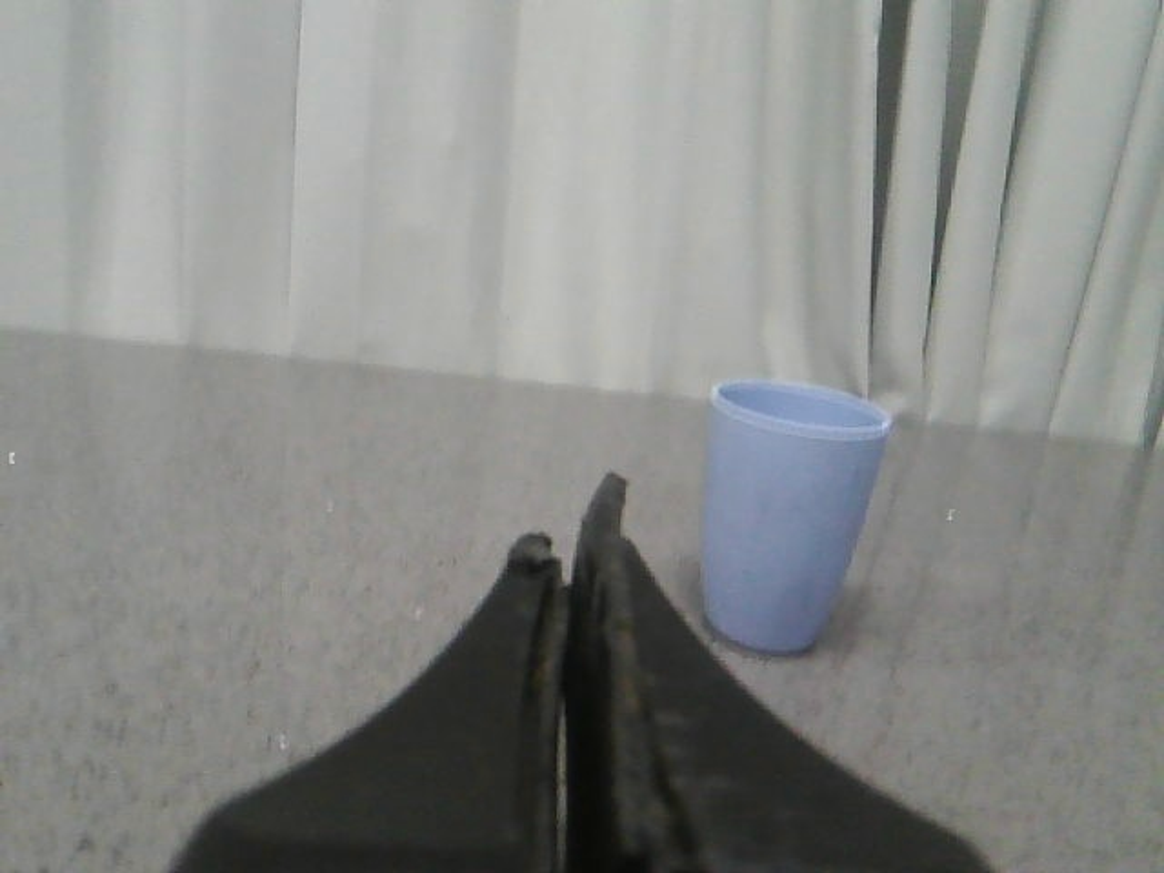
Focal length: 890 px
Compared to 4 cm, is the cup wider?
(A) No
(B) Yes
(B) Yes
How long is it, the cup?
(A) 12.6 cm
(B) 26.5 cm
(A) 12.6 cm
